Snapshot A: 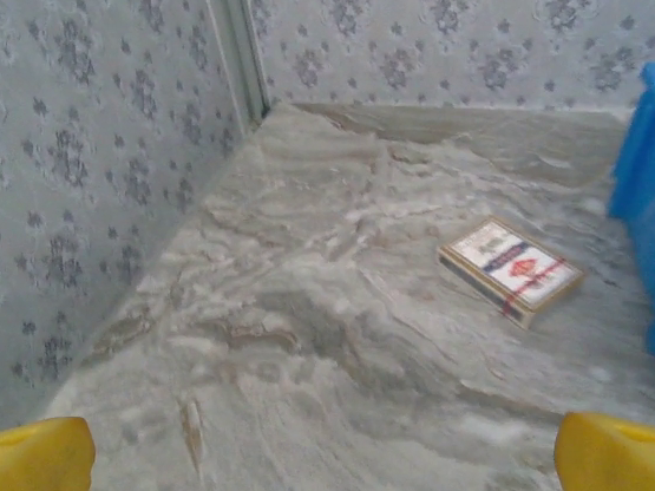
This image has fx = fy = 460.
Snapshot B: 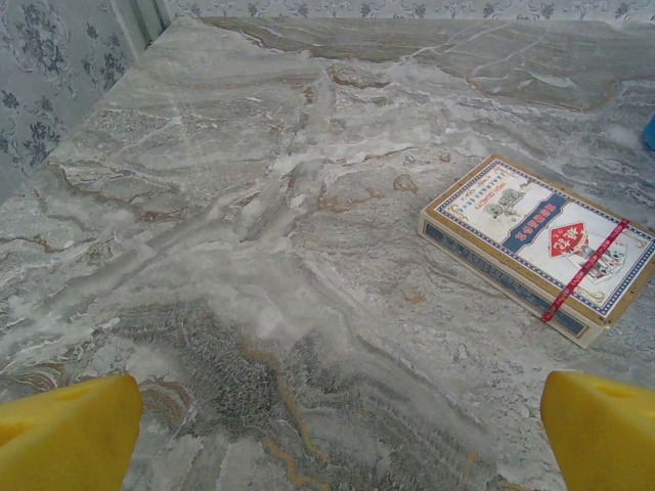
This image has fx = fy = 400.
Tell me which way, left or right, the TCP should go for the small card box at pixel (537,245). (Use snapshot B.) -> Right.
